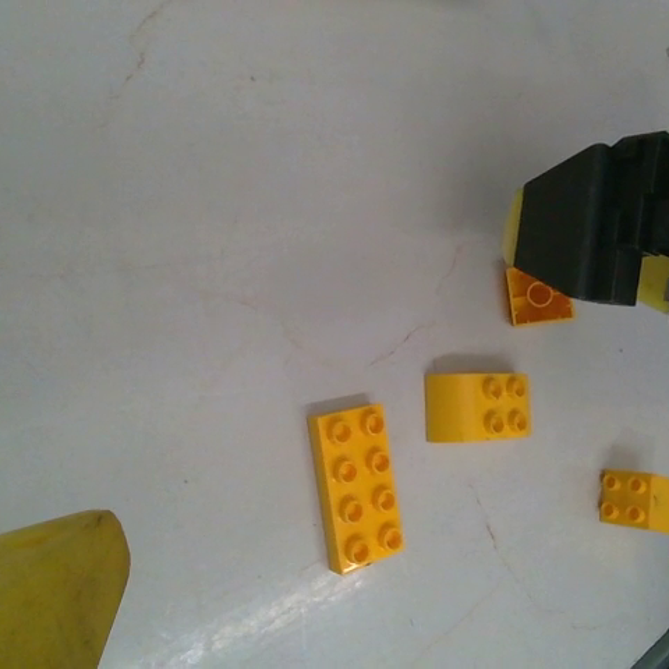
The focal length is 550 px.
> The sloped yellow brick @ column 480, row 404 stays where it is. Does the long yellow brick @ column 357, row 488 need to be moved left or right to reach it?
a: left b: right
b: right
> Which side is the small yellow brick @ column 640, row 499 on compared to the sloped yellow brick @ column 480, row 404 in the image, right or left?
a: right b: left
a: right
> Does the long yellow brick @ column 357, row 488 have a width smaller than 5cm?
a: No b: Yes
b: Yes
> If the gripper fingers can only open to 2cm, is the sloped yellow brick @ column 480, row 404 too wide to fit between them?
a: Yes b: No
a: Yes
